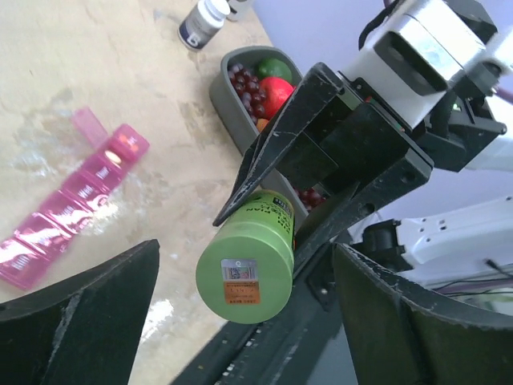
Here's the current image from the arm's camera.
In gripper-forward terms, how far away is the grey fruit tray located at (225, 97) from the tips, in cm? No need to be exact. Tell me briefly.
The grey fruit tray located at (225, 97) is 36 cm ahead.

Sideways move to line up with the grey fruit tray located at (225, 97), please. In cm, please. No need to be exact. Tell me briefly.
Probably 5 cm left.

